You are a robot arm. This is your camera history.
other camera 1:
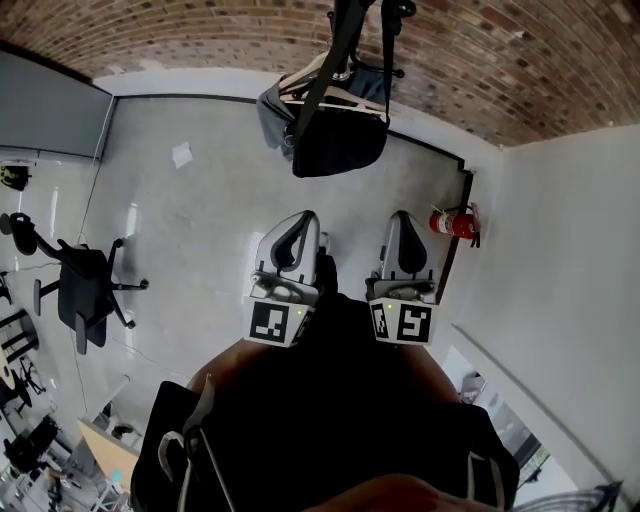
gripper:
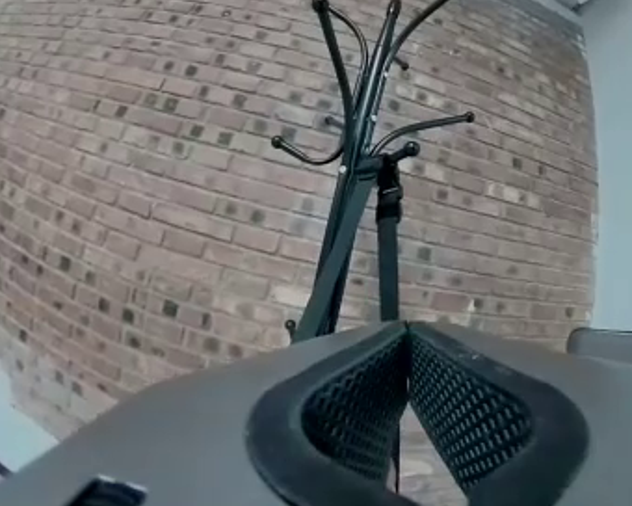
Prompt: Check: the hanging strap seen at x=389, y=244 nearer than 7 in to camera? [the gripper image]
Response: no

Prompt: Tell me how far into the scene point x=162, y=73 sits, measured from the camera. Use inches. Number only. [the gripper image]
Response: 29.5

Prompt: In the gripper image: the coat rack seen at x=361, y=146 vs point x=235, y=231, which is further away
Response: point x=235, y=231

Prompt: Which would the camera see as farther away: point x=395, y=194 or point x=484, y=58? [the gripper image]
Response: point x=484, y=58

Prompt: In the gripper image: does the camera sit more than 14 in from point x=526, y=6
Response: yes

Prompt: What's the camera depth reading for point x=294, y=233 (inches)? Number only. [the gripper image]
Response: 29.2

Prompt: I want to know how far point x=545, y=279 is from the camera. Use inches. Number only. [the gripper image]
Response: 28.3

